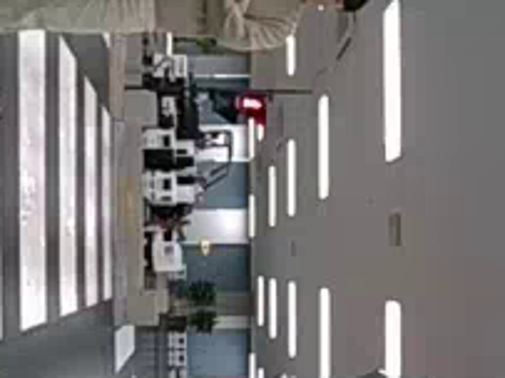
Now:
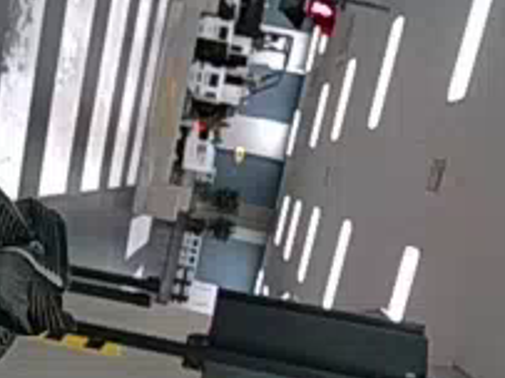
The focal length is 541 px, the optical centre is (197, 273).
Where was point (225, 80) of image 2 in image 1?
[177, 182]
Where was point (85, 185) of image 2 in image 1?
[64, 309]
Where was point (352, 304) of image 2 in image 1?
[349, 373]
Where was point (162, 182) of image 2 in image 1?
[138, 289]
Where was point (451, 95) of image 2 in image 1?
[388, 155]
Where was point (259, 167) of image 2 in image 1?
[227, 254]
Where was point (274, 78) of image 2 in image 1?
[222, 170]
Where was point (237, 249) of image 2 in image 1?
[224, 338]
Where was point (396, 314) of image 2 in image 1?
[394, 372]
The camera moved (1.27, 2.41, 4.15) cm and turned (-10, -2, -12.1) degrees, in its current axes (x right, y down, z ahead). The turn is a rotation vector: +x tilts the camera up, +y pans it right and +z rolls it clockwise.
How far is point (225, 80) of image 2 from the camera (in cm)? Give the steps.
In image 1: (177, 182)
Lens distortion: small
Corrected for the turn = (177, 182) rotated by (10, 2, 12.1) degrees = (226, 81)
Disparity in x = 226 - 225 = 1 px, too small to triangulate
Depth by eye: about 766.0 cm
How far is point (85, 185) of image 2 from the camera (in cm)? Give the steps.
In image 1: (64, 309)
Lens distortion: small
Corrected for the turn = (64, 309) rotated by (10, 2, 12.1) degrees = (88, 188)
Disparity in x = 88 - 85 = 3 px, too small to triangulate
Depth by eye: about 411.1 cm
